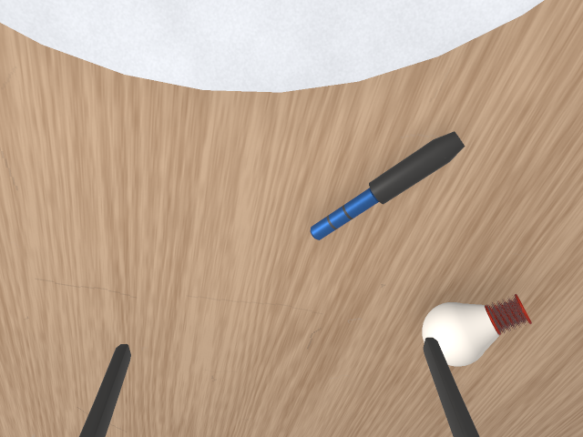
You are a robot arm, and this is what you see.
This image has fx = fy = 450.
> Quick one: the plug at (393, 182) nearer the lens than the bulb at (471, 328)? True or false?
True
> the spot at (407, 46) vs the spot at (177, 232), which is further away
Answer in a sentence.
The spot at (177, 232), it's more distant.
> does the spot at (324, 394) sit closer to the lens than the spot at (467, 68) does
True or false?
False
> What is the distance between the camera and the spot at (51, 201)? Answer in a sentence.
The camera is 17.6 cm from the spot at (51, 201).
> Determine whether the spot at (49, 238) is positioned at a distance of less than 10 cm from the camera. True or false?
False
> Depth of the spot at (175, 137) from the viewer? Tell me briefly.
15.8 cm from the camera.
